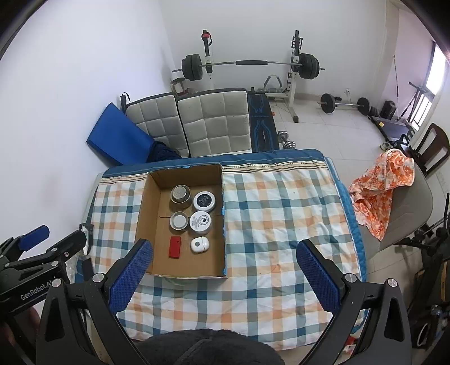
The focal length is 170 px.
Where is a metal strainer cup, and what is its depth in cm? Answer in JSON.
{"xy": [180, 194], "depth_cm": 55.6}
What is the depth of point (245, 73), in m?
1.806
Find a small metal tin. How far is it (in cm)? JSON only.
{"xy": [179, 221], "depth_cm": 55.0}
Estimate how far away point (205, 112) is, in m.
0.900
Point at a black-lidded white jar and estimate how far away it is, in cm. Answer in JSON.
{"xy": [204, 201], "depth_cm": 56.7}
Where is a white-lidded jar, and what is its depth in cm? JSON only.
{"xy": [200, 221], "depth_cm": 52.4}
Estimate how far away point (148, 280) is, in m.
0.471
